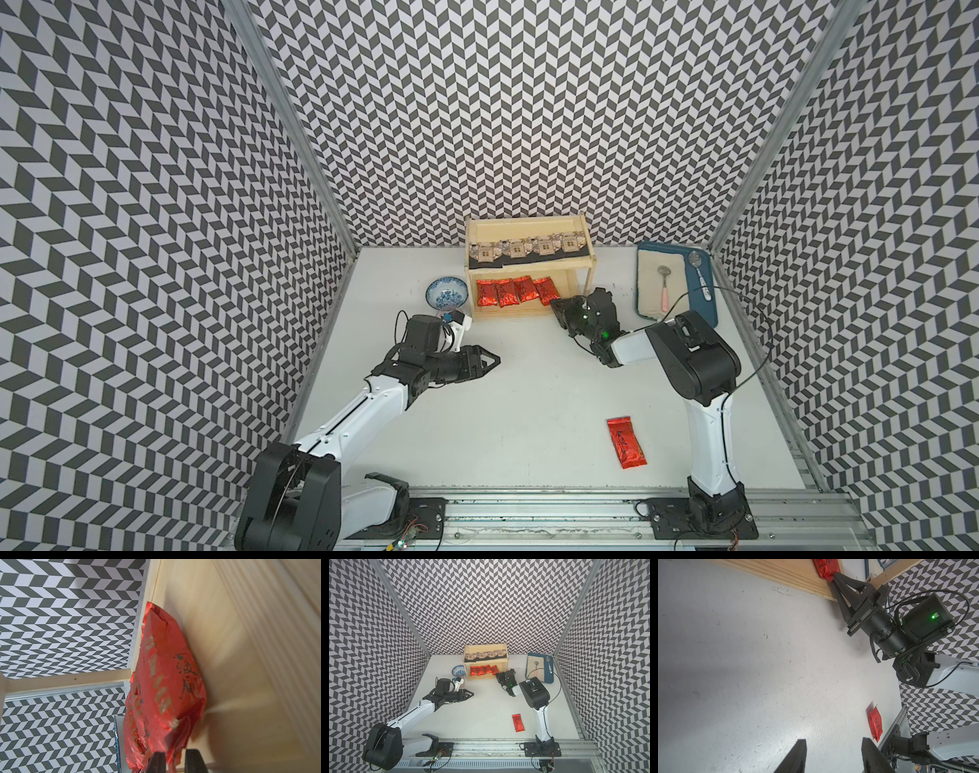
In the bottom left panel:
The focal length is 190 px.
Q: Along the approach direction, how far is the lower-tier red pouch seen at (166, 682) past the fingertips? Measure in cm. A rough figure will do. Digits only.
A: 2
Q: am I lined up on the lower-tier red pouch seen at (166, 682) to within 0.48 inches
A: no
